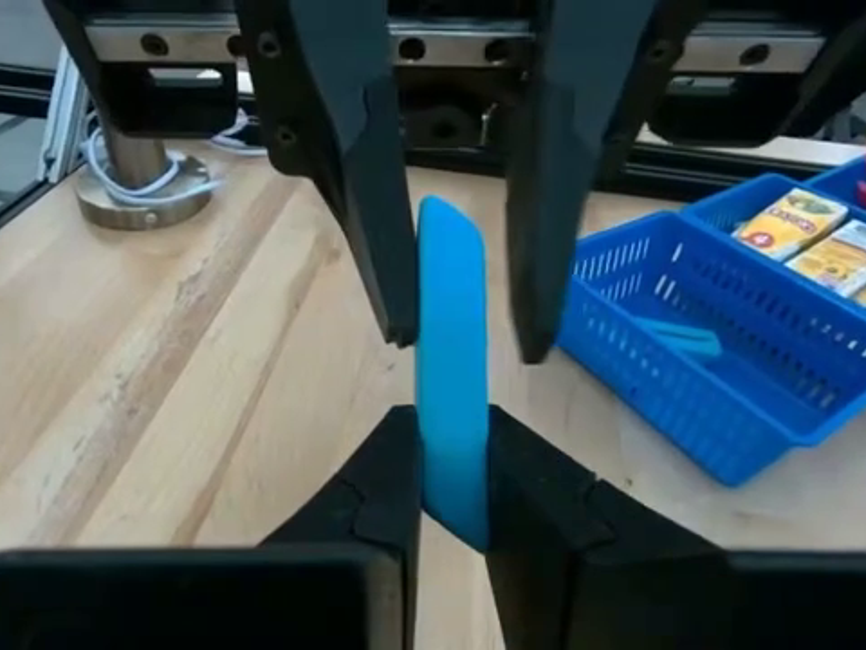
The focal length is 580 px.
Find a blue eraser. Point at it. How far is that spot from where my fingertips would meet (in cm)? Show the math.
Where the fingertips would meet: at (444, 426), depth ≈ 10.9 cm
Blue eraser: at (450, 244), depth ≈ 10.7 cm
Ahead = object depth − fingertip depth = 10.7 − 10.9 = -0.2 cm
Right of the fingertips ≈ 0.1 cm
Down from the fingertips ≈ -3.4 cm
Distance = √(ahead² + right² + down²) = √((-0.2)² + 0.1² + (-3.4)²) = 3.4 cm
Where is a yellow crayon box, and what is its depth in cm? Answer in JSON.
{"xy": [803, 217], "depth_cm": 37.2}
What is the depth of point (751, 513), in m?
0.27
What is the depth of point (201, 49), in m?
0.14
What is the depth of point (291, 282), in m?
0.38
